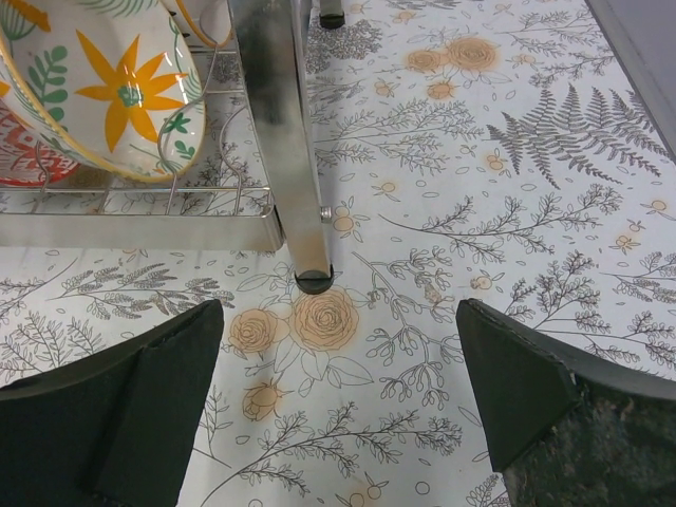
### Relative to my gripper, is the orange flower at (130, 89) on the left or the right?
left

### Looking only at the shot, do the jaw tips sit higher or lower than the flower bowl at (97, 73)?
lower

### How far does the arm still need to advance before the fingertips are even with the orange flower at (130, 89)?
6.5 inches

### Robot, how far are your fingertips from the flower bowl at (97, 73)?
8.5 inches

